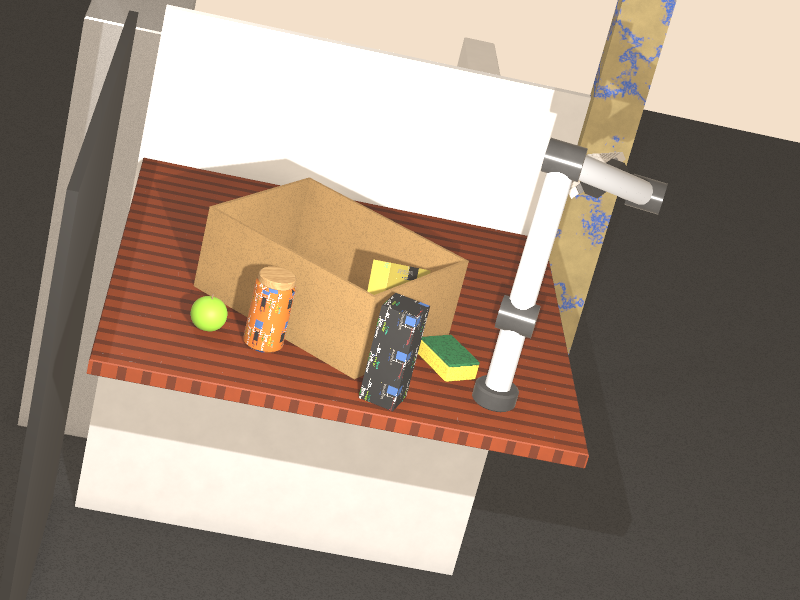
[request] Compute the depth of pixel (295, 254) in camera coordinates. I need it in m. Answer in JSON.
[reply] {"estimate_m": 3.50}
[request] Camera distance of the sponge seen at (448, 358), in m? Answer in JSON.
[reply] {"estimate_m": 3.57}
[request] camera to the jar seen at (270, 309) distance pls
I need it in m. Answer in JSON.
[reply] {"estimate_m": 3.45}
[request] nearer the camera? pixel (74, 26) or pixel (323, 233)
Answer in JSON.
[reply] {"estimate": "pixel (323, 233)"}
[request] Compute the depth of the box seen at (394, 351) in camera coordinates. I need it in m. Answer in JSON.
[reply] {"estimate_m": 3.37}
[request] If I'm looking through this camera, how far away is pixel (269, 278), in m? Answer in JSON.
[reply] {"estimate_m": 3.44}
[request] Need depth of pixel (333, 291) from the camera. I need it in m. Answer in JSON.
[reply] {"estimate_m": 3.47}
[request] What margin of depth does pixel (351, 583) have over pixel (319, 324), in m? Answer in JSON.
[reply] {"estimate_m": 1.03}
